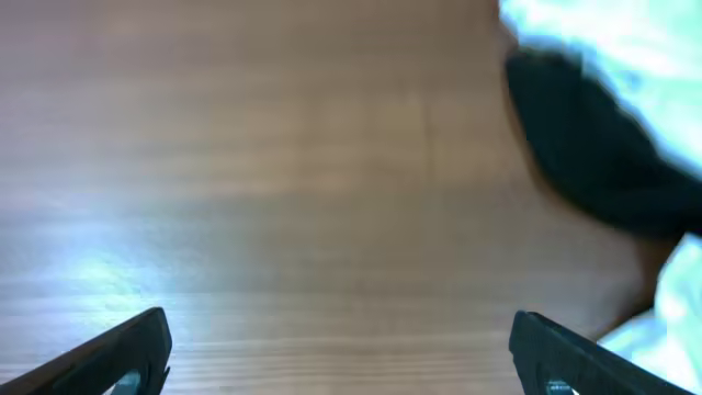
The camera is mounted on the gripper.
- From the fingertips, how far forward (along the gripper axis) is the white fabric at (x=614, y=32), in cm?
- 33.0 cm
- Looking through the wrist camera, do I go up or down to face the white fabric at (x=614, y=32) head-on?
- up
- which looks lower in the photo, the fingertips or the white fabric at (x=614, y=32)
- the fingertips
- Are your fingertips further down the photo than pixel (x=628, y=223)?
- yes
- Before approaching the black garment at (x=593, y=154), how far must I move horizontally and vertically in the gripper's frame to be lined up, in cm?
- right: 20.9 cm / down: 2.1 cm
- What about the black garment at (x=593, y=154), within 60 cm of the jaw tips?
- yes
